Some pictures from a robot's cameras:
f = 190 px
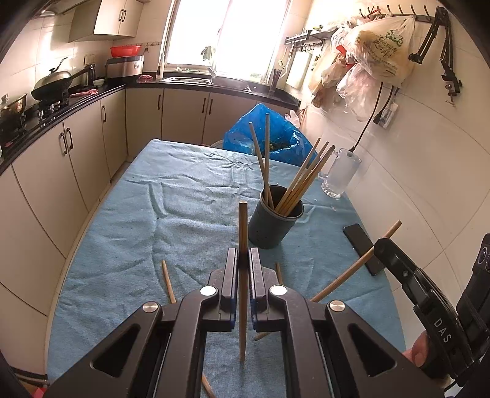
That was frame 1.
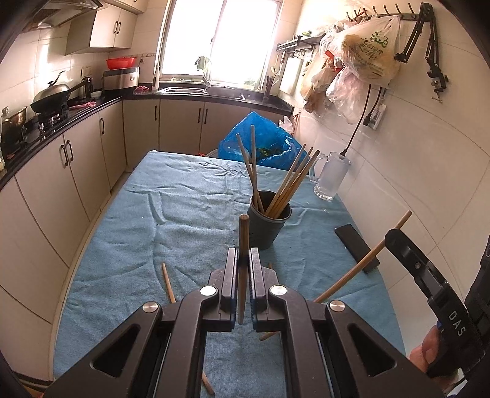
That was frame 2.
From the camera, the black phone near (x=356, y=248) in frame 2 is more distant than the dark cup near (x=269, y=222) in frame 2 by 116 millimetres.
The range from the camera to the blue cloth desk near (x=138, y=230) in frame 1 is 314 millimetres.
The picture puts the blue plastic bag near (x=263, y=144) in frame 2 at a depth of 908 millimetres.
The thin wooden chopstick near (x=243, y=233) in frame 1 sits 117 millimetres from the camera.
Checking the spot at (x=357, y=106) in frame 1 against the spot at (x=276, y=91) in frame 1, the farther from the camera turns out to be the spot at (x=276, y=91) in frame 1.
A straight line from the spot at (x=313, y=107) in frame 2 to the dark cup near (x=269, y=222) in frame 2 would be 1008 millimetres long.
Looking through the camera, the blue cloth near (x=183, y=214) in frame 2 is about 415 millimetres away.
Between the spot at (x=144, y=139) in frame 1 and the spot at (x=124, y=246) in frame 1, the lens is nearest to the spot at (x=124, y=246) in frame 1.
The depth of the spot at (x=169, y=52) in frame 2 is 1403 millimetres.
